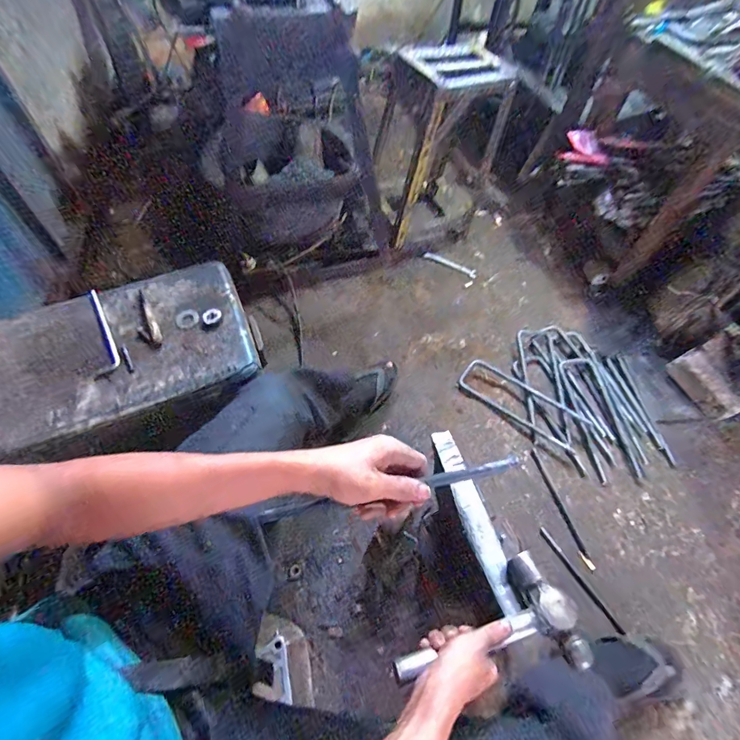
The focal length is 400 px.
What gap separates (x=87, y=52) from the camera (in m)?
1.40

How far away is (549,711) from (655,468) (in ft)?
2.11

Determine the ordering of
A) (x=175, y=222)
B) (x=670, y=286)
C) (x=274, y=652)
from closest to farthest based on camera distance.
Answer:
(x=274, y=652)
(x=670, y=286)
(x=175, y=222)

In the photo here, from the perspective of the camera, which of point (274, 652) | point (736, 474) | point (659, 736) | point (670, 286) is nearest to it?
point (274, 652)

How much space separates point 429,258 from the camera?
144.4 centimetres

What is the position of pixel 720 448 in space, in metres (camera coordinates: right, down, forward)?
(0.952, 0.214, 1.095)

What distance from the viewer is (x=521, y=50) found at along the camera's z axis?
1620mm

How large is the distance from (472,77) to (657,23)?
512 millimetres

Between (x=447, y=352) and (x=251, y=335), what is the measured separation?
0.64 m

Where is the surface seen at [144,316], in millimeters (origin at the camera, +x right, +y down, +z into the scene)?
(-444, -105, 793)

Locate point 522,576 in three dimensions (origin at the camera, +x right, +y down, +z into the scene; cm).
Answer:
(21.0, 28.4, 55.6)

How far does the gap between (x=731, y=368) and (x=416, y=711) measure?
1.20 meters

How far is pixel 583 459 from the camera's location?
1.06 metres

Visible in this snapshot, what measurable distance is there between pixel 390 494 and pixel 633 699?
2.527 ft

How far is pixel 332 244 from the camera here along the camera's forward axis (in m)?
1.39

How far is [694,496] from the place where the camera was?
1028 millimetres

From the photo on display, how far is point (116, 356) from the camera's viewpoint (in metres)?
0.74

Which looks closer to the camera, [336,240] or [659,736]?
[659,736]

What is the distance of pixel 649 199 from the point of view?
1.23m

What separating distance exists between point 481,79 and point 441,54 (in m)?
0.18

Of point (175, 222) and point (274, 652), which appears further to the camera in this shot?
point (175, 222)

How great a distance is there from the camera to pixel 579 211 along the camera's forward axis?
1.36 m

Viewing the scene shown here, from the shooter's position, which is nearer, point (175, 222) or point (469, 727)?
point (469, 727)
